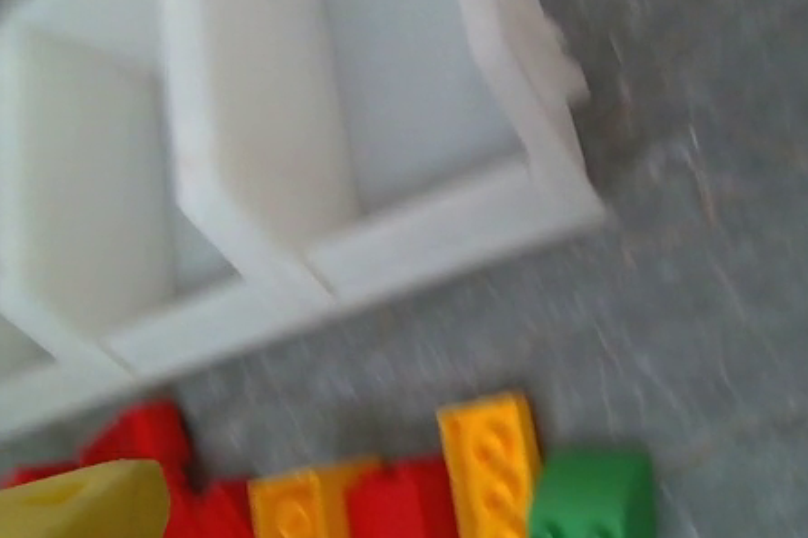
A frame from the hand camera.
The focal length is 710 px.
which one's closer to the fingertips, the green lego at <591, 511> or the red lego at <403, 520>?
The green lego
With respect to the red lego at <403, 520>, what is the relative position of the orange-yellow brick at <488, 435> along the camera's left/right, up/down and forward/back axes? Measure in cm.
2.8 centimetres to the right, 2.6 centimetres up, 0.8 centimetres forward
